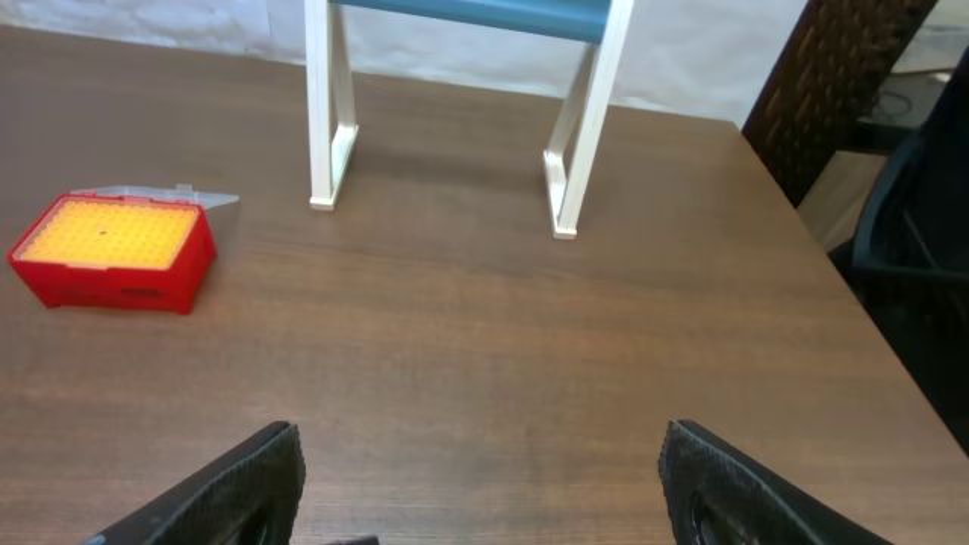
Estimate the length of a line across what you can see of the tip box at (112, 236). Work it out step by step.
True size: about 10.3 cm
Edge pixels: (109, 308), (115, 195)
Size in the image = sqrt((115 - 109)^2 + (308 - 195)^2) = 113 px
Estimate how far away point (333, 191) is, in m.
0.568
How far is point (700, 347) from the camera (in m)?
0.507
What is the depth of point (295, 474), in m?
0.093
